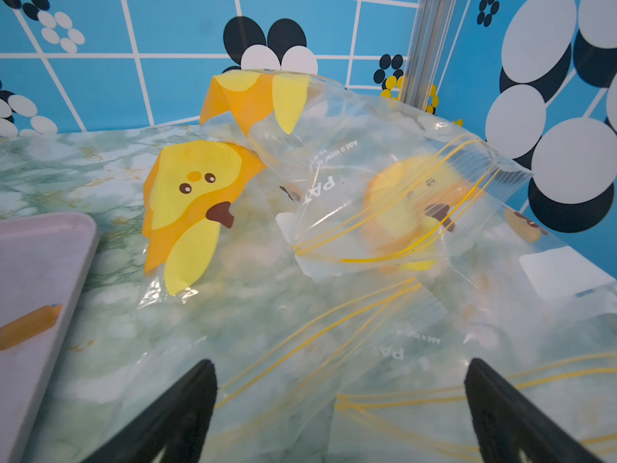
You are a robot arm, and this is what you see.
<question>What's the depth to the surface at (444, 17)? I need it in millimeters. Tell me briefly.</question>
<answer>The range from the camera to the surface at (444, 17) is 369 mm.</answer>
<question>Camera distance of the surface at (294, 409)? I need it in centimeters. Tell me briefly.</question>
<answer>Seen from the camera, the surface at (294, 409) lies at a depth of 15.1 cm.</answer>
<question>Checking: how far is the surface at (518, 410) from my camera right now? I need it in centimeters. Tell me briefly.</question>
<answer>The surface at (518, 410) is at a depth of 6.6 cm.</answer>
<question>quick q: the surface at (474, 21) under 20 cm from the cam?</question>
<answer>no</answer>
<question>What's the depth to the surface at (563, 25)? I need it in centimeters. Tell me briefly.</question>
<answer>From where the picture was taken, the surface at (563, 25) is about 23.0 cm away.</answer>
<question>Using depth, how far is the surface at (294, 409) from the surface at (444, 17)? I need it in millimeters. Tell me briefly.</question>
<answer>Straight-line distance, the surface at (294, 409) to the surface at (444, 17): 503 mm.</answer>
